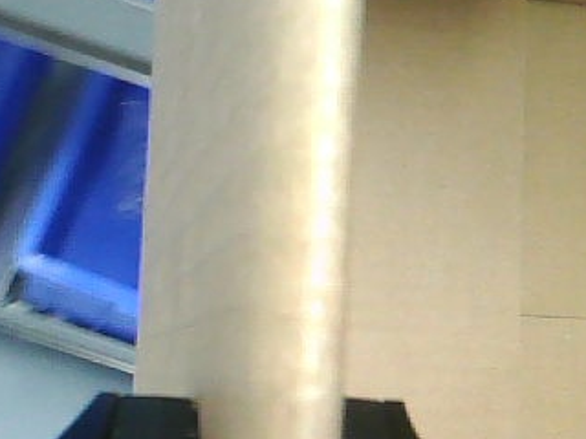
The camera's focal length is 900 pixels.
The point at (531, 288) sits 34 cm from the camera.
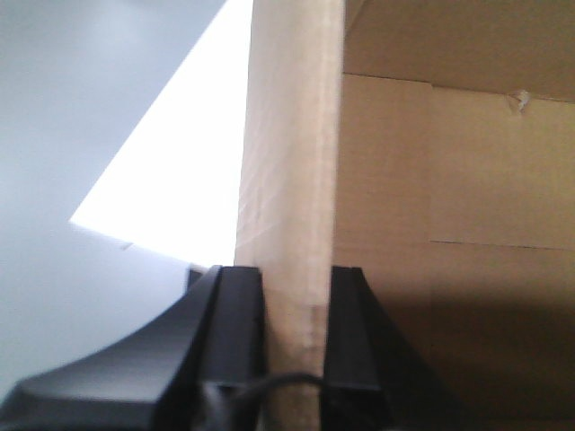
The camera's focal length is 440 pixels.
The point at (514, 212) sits 34 cm from the camera.
